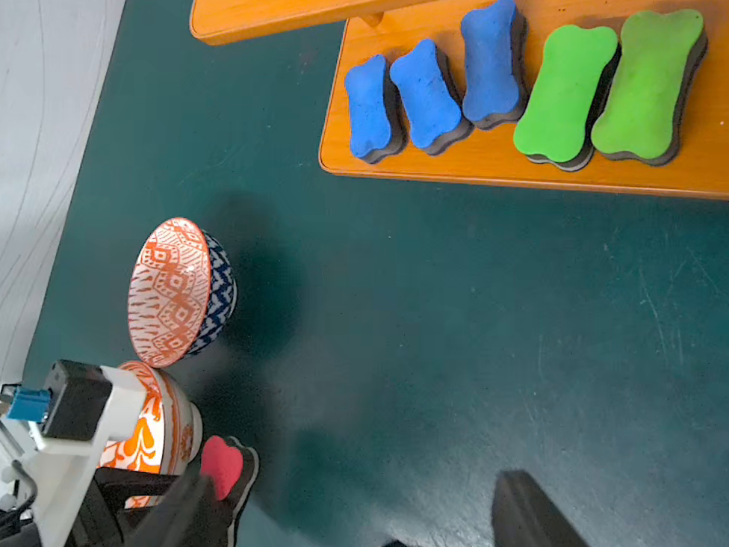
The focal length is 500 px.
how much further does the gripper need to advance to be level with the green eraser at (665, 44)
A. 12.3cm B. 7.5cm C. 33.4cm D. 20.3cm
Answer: D
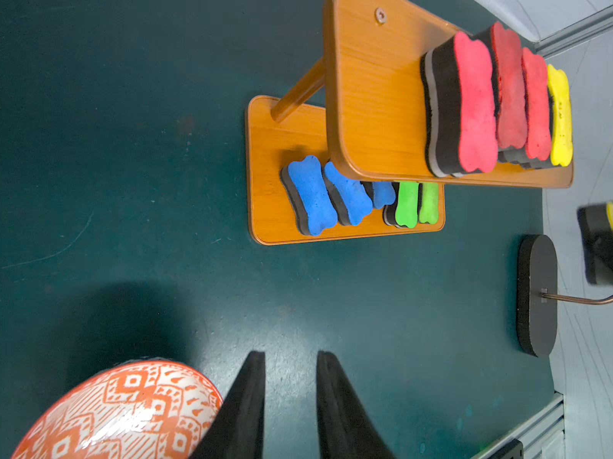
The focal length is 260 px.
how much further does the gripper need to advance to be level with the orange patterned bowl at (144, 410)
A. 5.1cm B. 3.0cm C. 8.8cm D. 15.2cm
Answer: A
